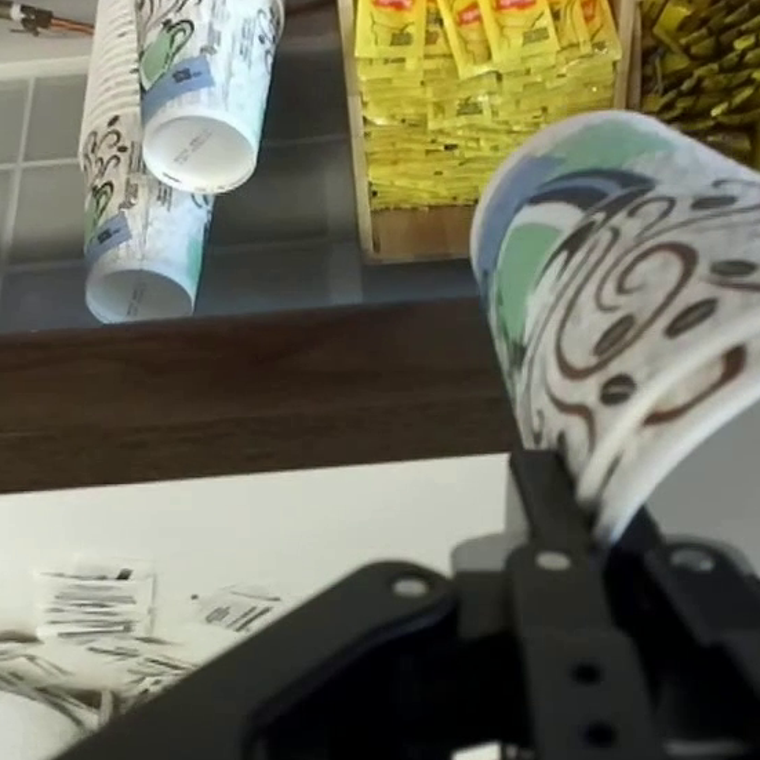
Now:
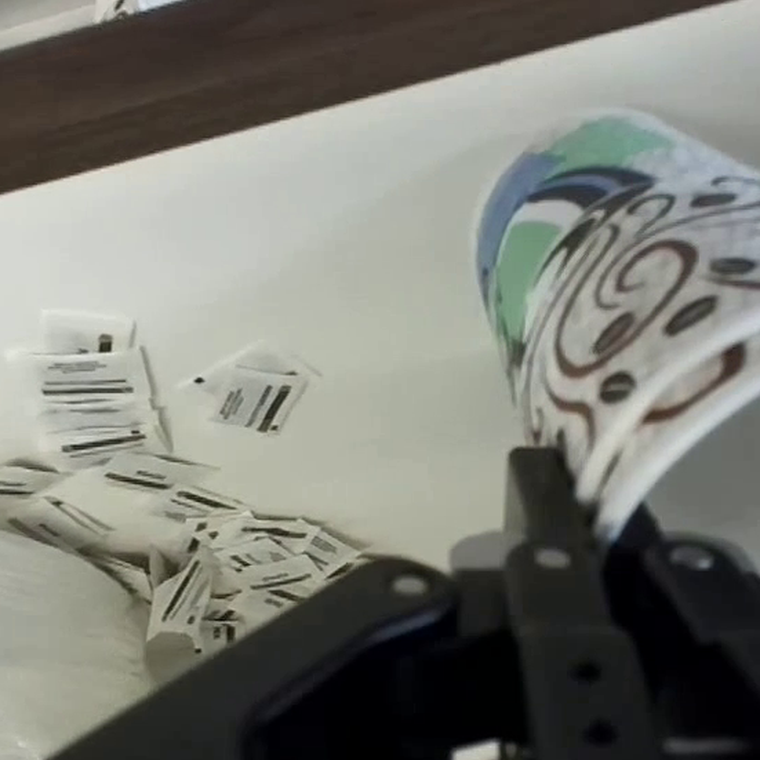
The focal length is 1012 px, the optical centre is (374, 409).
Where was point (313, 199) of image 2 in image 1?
[334, 508]
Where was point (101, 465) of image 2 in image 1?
[86, 642]
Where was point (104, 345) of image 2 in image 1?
[122, 575]
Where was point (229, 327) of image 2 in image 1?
[233, 571]
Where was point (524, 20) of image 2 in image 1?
hidden
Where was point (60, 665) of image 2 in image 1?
out of view
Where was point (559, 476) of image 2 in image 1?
on the gripper
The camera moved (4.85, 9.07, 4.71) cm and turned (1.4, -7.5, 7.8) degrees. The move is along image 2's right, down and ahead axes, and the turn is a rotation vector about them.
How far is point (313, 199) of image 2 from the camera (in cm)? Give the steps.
Same point in image 1: (334, 508)
Lens distortion: small
Without the rotation = (334, 508) rotated by (-1.4, 7.5, -7.8) degrees = (482, 529)
Disparity in y = 529 − 199 = 330 px
Pixels from centre = 529 − 409 = 120 px
Depth = (focal length × move down − pixels from centre × move ahead) / disparity = (1012 × 9.07 − 120 × 4.71) / 330 = (9178.84 − 565.2) / 330 = 8613.64 / 330 = 26.1 cm
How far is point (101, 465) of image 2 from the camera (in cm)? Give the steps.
Same point in image 1: (86, 642)
Lens distortion: small
Without the rotation = (86, 642) rotated by (-1.4, 7.5, -7.8) degrees = (258, 689)
Disparity in y = 689 − 465 = 224 px
Pixels from centre = 689 − 409 = 280 px
Depth = (focal length × move down − pixels from centre × move ahead) / disparity = (1012 × 9.07 − 280 × 4.71) / 224 = (9178.84 − 1318.8) / 224 = 7860.04 / 224 = 35.1 cm
